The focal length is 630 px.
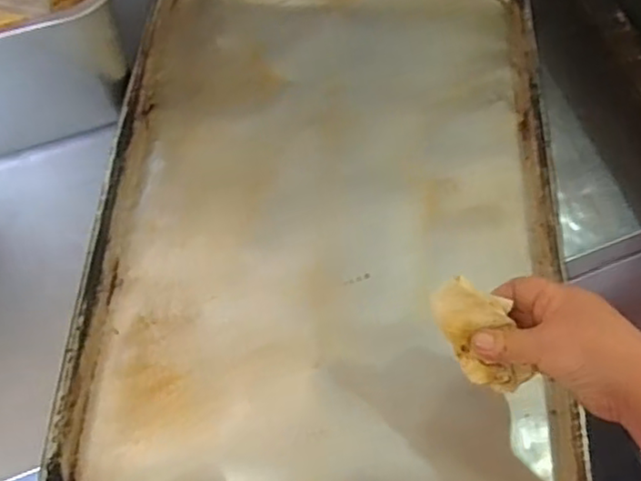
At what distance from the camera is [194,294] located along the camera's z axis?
1.829 feet

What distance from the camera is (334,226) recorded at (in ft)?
1.928

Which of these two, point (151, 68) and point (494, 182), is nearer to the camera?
point (494, 182)

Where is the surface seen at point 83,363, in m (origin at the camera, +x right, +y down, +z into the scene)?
(-0.192, 0.102, 0.515)

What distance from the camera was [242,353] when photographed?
0.525 m

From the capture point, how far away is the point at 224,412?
499mm

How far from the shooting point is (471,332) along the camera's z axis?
0.413m

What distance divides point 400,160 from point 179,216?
218 millimetres

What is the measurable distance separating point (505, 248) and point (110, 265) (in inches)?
13.84

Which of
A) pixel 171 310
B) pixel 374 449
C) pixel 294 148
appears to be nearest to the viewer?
pixel 374 449

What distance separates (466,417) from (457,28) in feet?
1.442

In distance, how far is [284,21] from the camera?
728 mm

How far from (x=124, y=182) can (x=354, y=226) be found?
21.8 centimetres

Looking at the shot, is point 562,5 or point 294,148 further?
point 562,5

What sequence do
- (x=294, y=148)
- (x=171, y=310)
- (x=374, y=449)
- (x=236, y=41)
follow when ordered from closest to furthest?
(x=374, y=449) → (x=171, y=310) → (x=294, y=148) → (x=236, y=41)

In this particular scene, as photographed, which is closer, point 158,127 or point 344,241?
point 344,241

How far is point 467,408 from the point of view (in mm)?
490

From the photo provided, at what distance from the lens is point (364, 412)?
1.618 feet

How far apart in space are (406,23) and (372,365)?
40.1 cm

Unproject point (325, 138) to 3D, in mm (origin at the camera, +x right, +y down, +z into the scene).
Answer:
(6, -98, 637)

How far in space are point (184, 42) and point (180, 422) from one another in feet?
1.363

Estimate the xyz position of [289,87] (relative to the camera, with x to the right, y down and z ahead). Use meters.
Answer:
(-0.030, -0.155, 0.677)

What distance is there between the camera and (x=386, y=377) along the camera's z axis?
19.91 inches
